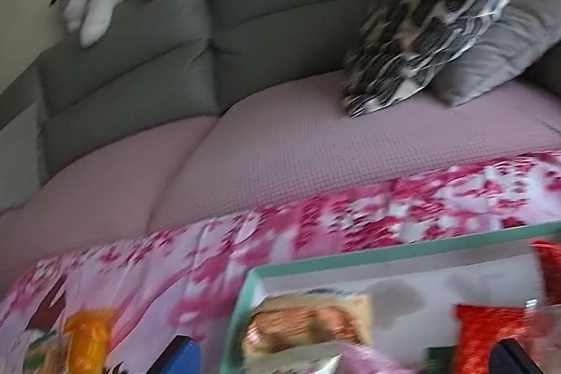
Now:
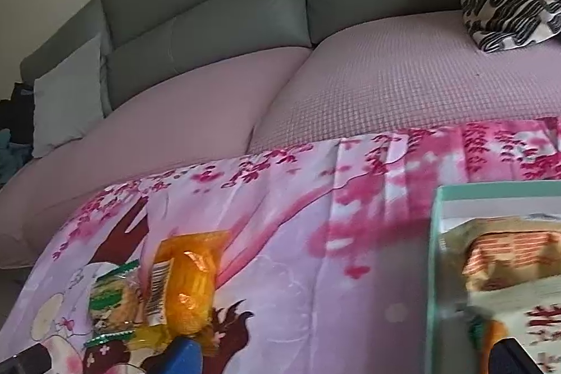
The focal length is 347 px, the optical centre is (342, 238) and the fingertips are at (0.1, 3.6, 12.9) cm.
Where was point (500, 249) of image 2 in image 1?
[271, 323]
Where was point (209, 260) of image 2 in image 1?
[102, 331]
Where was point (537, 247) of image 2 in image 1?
[303, 320]
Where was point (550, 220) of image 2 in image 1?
[321, 295]
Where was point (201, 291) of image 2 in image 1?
[94, 355]
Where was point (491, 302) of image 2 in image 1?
[257, 365]
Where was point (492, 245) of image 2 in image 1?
[264, 320]
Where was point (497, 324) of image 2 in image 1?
out of view
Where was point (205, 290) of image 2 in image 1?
[97, 354]
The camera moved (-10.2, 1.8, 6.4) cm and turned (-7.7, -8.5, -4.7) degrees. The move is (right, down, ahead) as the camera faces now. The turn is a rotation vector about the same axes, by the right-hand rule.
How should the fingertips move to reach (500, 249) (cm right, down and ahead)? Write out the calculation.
Match in image 1: (271, 323)
Lens distortion: too large to triangulate
Estimated depth ≈ 17.2 cm
Right of the camera ≈ 8.5 cm
Down from the camera ≈ 0.6 cm
Offset = (right, down, depth) - fingertips = (8.5, 0.6, 17.2) - (0.1, 3.6, 12.9) = (8.4, -3.0, 4.3) cm
Between the fingers? no
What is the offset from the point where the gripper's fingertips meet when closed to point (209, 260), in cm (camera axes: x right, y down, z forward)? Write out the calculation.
Match in image 1: (102, 331)
Lens distortion: too large to triangulate
Estimated depth ≈ 26.1 cm
Right of the camera ≈ -10.5 cm
Down from the camera ≈ 1.8 cm
Offset = (right, down, depth) - fingertips = (-10.5, 1.8, 26.1) - (0.1, 3.6, 12.9) = (-10.6, -1.8, 13.2) cm
Between the fingers? no
